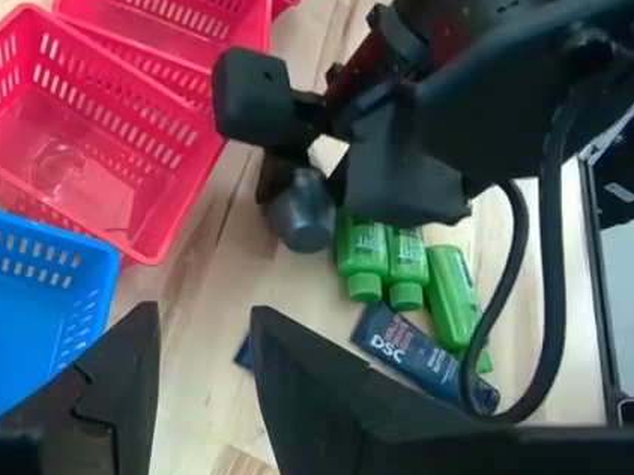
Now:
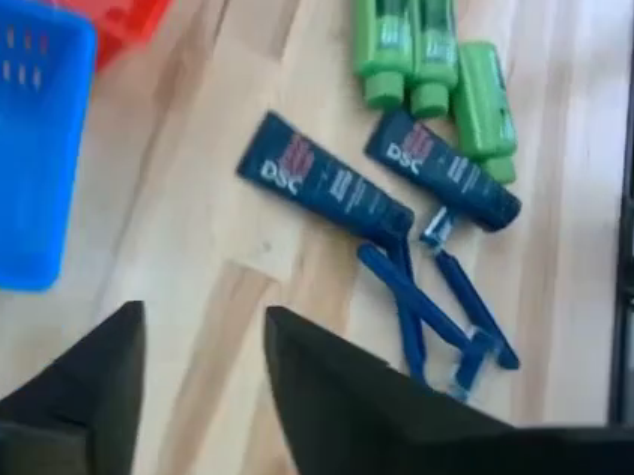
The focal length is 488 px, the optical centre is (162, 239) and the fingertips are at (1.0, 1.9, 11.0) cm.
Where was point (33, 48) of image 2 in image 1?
[67, 263]
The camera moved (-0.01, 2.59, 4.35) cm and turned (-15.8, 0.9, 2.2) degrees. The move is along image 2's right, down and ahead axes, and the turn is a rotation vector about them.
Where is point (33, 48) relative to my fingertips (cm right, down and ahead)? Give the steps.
In image 1: (67, 263)
Lens distortion: small
Corrected for the turn = (67, 263) rotated by (15.8, -0.9, -2.2) degrees = (55, 130)
Disparity in y = 130 - 48 = 82 px
Pixels from centre = 130 - 239 = -109 px
Depth = (focal length * move down - pixels from centre * move ahead) / disparity = (488 * 2.59 - (-109) * 4.35) / 82 = (1263.92 - (-474.15)) / 82 = 1738.07 / 82 = 21.2 cm
Right of the camera = (x - centre x) * depth / focal length = (33 - 162) * 21.2 / 488 = -5.6 cm
Down from the camera = (y - centre y) * depth / focal length = (48 - 239) * 21.2 / 488 = -8.3 cm
From the fingertips = (right, down, depth) - fingertips = (-5.6, -8.3, 21.2) - (1.0, 1.9, 11.0) = (-6.6, -10.2, 10.2) cm
Between the fingers? no
